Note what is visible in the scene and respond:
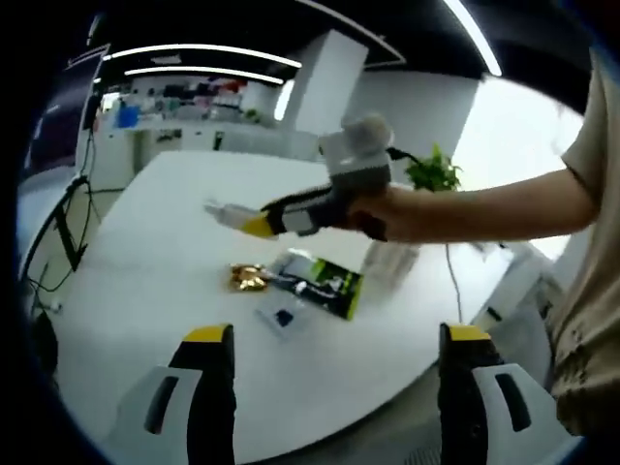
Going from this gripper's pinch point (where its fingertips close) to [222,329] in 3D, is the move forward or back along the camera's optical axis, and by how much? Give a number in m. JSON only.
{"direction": "back", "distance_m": 0.034}

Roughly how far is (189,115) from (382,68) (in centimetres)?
328.7

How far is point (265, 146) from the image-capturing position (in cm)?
118.8

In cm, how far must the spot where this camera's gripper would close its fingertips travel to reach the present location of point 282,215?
13.2

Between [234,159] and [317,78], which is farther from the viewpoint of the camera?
[317,78]

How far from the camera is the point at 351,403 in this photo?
17.9 centimetres

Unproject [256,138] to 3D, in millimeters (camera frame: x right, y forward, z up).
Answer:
(-465, 1128, 633)

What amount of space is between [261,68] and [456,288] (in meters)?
5.479

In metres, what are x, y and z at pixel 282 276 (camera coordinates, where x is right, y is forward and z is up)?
(-0.078, 0.327, -0.062)

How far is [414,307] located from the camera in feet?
1.183

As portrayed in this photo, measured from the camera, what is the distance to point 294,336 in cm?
24.3

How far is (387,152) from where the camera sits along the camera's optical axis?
19.0 cm

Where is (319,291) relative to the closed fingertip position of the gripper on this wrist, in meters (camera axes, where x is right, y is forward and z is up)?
(-0.015, 0.199, -0.034)

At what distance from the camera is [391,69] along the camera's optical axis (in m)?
2.379

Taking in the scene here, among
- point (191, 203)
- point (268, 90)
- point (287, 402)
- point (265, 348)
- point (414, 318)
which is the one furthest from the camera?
point (268, 90)

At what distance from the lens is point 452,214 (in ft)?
0.584

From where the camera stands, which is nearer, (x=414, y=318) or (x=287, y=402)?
(x=287, y=402)

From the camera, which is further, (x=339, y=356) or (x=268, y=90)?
(x=268, y=90)

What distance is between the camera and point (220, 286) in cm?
26.7

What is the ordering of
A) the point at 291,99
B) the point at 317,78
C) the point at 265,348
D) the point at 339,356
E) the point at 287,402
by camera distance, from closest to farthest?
the point at 287,402 < the point at 265,348 < the point at 339,356 < the point at 317,78 < the point at 291,99

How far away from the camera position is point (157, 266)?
0.783 feet

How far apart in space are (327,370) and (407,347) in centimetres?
13.7

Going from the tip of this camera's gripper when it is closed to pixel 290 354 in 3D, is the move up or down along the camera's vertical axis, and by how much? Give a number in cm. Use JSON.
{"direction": "down", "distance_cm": 9.0}

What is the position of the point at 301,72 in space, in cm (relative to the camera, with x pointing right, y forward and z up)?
(-40.1, 219.0, 235.3)

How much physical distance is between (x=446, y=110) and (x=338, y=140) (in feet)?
9.071

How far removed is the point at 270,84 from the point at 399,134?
356.9cm

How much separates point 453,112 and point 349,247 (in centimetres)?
260.4
